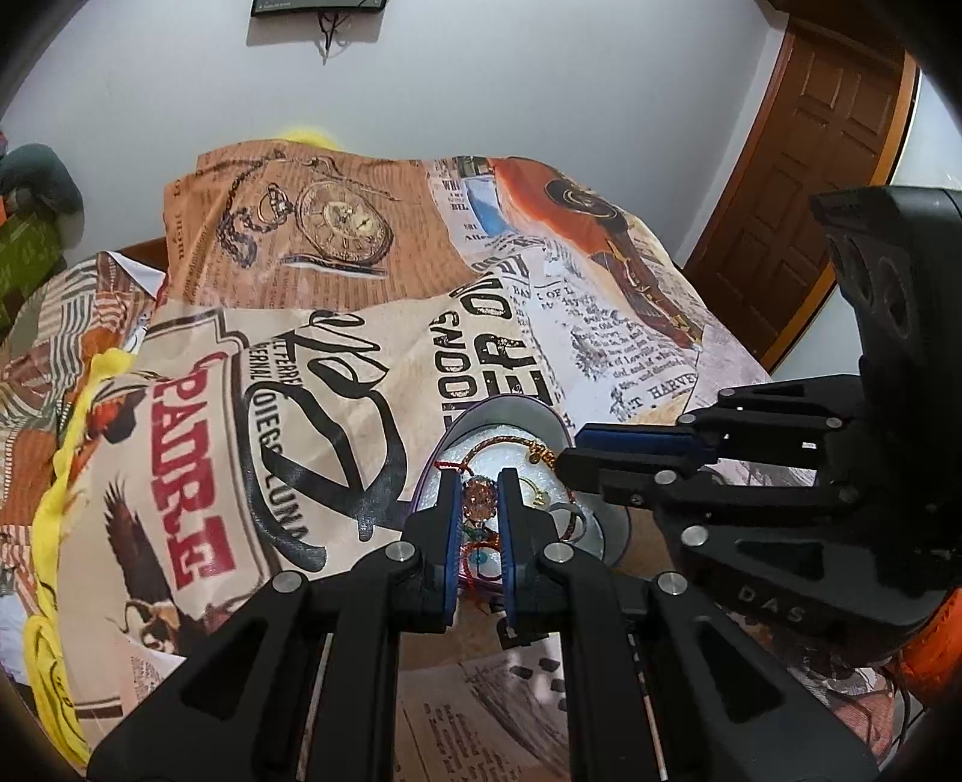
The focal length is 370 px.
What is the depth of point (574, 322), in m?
0.298
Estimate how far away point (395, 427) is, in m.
0.190
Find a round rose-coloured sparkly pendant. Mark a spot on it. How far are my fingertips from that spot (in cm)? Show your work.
Where the fingertips would meet: pixel (481, 483), depth: about 13.1 cm
Round rose-coloured sparkly pendant: pixel (479, 495), depth: about 13.0 cm
Ahead = object depth - fingertip depth = 13.0 - 13.1 = -0.1 cm
Right of the fingertips: about -0.1 cm
Down from the fingertips: about 0.4 cm
Distance = sqrt(ahead^2 + right^2 + down^2) = sqrt((-0.1)^2 + (-0.1)^2 + 0.4^2) = 0.4 cm
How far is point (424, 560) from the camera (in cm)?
7.8
